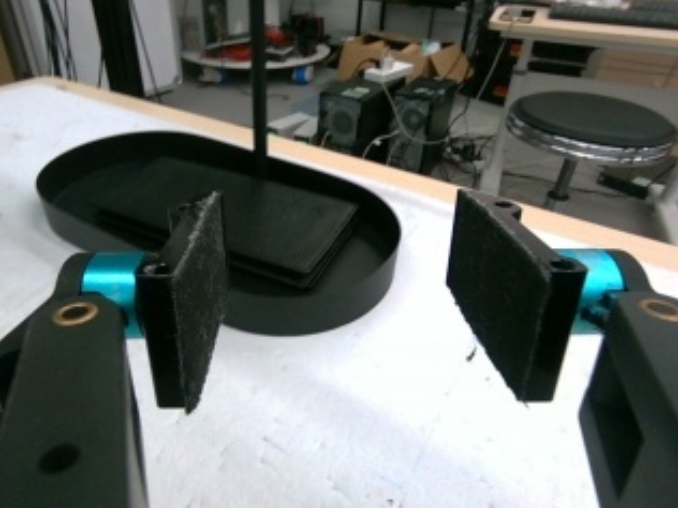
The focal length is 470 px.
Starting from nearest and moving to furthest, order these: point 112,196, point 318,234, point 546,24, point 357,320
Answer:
point 357,320 → point 318,234 → point 112,196 → point 546,24

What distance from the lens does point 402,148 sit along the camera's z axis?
5.737 feet

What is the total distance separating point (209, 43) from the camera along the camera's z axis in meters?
2.809

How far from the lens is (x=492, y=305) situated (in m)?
0.095

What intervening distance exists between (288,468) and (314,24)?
11.086 ft

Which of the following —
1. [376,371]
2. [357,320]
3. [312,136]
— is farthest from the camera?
[312,136]

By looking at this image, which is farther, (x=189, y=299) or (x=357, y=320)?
(x=357, y=320)

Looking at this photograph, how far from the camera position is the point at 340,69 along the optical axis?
2.651m

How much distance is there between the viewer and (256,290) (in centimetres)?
29.4

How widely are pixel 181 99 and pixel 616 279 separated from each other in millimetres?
2720

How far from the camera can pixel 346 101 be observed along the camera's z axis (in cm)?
157.2

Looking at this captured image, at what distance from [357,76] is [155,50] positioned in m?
1.120

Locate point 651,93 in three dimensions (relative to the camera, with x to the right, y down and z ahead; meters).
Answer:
(0.938, -0.487, 1.476)

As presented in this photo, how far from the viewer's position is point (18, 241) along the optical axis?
0.322 metres

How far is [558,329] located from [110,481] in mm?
69

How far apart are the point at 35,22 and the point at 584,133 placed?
6.286 ft

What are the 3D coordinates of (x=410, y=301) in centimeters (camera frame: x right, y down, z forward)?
(4.5, 3.0, 30.1)

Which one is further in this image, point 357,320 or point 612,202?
point 612,202

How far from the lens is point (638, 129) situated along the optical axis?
0.933m

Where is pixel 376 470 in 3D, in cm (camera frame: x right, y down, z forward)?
(1.6, 9.5, 20.6)

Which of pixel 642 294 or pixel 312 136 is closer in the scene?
pixel 642 294

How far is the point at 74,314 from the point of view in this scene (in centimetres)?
7.0

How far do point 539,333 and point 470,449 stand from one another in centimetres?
16.0
